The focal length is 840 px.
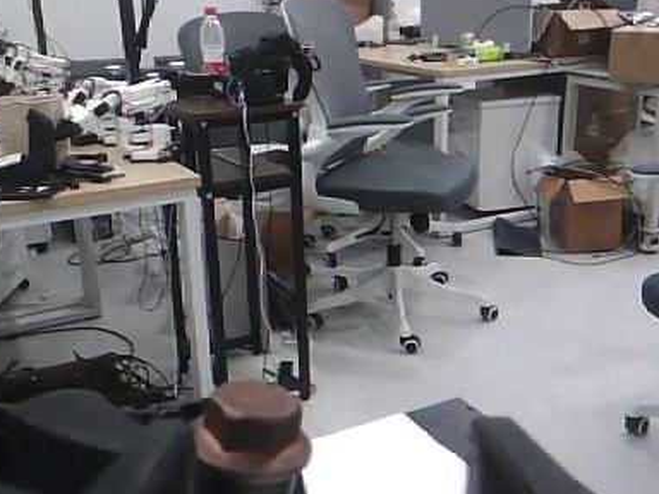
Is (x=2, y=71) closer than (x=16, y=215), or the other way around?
(x=16, y=215)

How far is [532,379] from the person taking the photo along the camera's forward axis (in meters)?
2.342

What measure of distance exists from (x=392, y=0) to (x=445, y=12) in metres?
0.781

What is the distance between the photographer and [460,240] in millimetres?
3473

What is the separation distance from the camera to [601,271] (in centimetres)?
311.0

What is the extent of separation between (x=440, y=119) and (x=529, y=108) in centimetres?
40.1

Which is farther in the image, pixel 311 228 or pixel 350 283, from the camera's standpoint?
pixel 311 228

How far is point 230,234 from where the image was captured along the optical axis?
254.0cm

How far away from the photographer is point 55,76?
2669mm

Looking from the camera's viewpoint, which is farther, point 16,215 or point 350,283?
point 350,283

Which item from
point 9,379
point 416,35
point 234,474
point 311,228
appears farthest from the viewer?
point 416,35

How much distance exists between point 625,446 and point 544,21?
6.806ft

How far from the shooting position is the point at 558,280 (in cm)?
303.6

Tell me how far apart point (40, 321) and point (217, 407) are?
2893 millimetres

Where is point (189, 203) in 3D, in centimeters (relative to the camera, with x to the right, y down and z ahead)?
(-30.4, -9.5, 182.3)

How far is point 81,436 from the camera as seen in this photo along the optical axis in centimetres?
18.1

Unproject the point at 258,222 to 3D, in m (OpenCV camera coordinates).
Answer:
(-0.222, -0.078, 2.610)

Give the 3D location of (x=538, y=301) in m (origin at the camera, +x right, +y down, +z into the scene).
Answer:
(0.714, 0.185, 2.875)

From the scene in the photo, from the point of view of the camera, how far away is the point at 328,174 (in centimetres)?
265.3

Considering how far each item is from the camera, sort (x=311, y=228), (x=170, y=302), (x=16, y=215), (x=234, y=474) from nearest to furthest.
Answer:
1. (x=234, y=474)
2. (x=16, y=215)
3. (x=170, y=302)
4. (x=311, y=228)

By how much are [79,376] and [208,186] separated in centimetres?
56.9

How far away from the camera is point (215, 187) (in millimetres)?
2080

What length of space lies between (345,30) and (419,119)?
0.378m
